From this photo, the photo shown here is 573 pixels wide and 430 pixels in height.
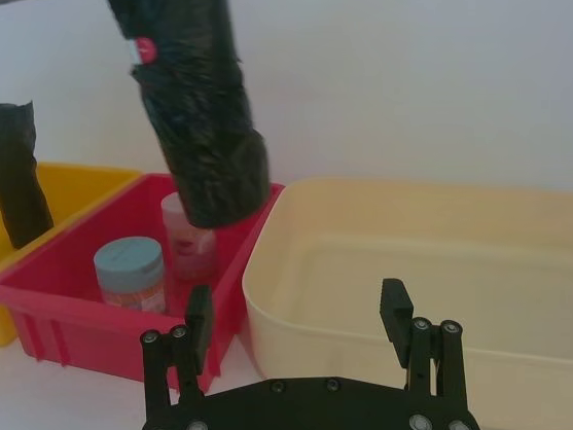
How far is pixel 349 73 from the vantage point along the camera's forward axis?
1.424 ft

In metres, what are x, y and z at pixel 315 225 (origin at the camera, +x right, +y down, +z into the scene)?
(0.032, 0.012, 0.458)

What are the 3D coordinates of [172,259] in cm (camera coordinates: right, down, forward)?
(-11.2, 4.4, 39.7)

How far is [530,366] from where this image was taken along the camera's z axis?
223mm

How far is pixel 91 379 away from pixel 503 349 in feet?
1.053

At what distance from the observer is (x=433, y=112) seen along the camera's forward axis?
0.430 meters

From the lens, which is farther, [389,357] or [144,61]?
[389,357]

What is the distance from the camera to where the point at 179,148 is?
0.602ft

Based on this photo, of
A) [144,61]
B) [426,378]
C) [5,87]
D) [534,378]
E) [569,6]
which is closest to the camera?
[426,378]

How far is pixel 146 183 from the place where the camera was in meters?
0.463

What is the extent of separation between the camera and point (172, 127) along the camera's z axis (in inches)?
7.03

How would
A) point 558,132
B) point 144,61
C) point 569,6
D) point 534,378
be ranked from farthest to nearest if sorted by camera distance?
point 558,132 > point 569,6 > point 534,378 > point 144,61

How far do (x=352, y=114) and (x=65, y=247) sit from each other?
32.3cm

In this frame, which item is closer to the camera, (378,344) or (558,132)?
(378,344)

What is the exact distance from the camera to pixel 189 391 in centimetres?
13.0

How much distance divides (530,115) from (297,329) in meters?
0.333

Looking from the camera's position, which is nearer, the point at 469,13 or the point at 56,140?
the point at 469,13

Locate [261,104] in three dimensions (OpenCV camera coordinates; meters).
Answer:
(-0.030, -0.132, 0.480)

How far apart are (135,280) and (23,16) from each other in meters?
0.422

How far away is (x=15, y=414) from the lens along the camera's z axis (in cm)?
27.9

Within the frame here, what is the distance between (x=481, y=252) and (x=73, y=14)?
1.782 ft

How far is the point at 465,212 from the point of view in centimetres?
42.2

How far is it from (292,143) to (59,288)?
295 mm
